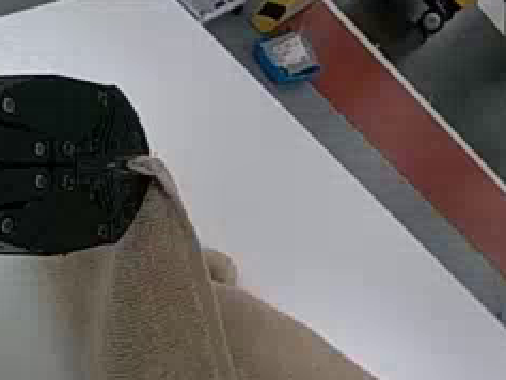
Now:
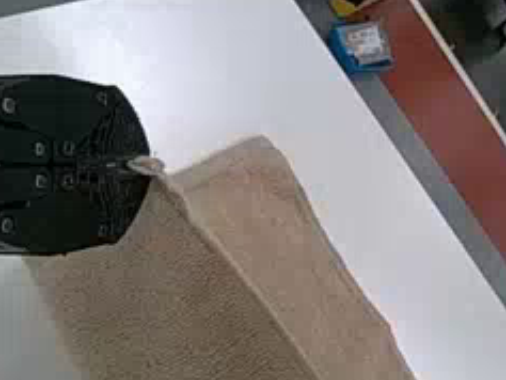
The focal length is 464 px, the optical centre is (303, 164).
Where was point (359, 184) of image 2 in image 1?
[270, 163]
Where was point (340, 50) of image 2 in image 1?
[267, 63]
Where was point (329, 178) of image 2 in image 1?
[238, 161]
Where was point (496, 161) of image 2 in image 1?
[438, 145]
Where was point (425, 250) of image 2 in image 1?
[345, 215]
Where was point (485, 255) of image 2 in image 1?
[443, 234]
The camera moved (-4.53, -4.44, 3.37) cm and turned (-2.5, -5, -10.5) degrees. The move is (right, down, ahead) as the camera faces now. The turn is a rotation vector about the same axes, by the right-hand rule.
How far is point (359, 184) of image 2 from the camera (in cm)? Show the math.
Same point in image 1: (270, 163)
Lens distortion: small
With the camera's turn undone = (270, 163) rotated by (2.5, 5, 10.5) degrees = (313, 141)
Parallax in x = 313 - 359 = -46 px
Pixels from centre = 313 - 303 = 10 px
Depth = (focal length * move right - pixels from centre * move ahead) / parallax = (464 * (-4.53) - 10 * 3.37) / (-46) = (-2101.92 - 33.7) / (-46) = -2135.62 / (-46) = 46.4 cm
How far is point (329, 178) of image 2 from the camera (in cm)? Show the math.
Same point in image 1: (238, 161)
Lens distortion: small
With the camera's turn undone = (238, 161) rotated by (2.5, 5, 10.5) degrees = (282, 133)
Parallax in x = 282 - 329 = -47 px
Pixels from centre = 282 - 303 = -21 px
Depth = (focal length * move right - pixels from centre * move ahead) / parallax = (464 * (-4.53) - (-21) * 3.37) / (-47) = (-2101.92 - (-70.77)) / (-47) = -2031.15 / (-47) = 43.2 cm
